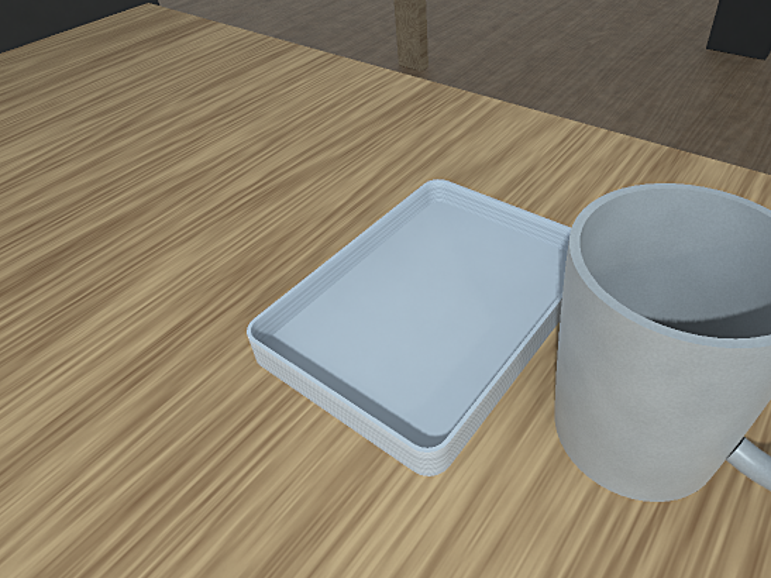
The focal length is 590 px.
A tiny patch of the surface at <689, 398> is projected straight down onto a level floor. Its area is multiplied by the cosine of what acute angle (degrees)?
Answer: around 88 degrees
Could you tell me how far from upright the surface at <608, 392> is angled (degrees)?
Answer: around 3 degrees
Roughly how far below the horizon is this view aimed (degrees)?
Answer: around 44 degrees
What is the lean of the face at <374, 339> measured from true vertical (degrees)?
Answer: around 90 degrees
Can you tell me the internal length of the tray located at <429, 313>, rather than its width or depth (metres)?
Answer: around 0.141 m
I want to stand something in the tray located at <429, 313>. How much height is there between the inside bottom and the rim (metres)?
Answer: around 0.015 m
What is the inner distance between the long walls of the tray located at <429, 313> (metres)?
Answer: around 0.101 m
